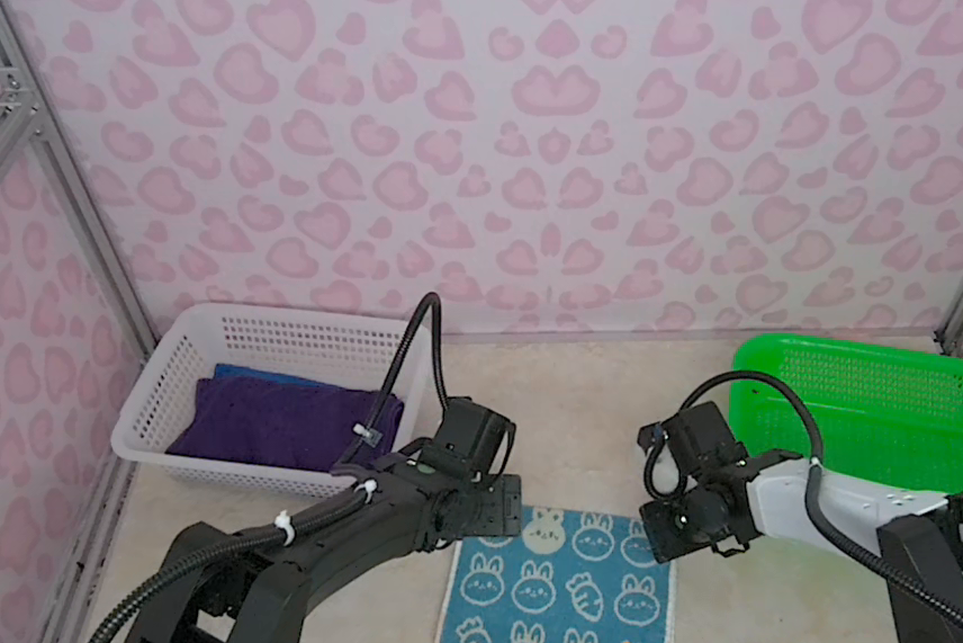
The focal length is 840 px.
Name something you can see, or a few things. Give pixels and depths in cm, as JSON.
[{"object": "blue towel", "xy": [222, 369], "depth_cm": 116.8}, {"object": "purple towel", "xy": [236, 420], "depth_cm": 108.4}]
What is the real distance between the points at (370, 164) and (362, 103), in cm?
8.2
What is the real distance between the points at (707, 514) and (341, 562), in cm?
34.1
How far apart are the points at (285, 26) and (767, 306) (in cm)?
74.8
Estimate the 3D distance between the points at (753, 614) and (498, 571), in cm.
29.4
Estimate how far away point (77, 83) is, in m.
0.96
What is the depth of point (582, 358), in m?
1.22
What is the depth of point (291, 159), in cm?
104.1
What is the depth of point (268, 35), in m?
0.93
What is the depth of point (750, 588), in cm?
97.8
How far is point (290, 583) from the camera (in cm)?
50.9
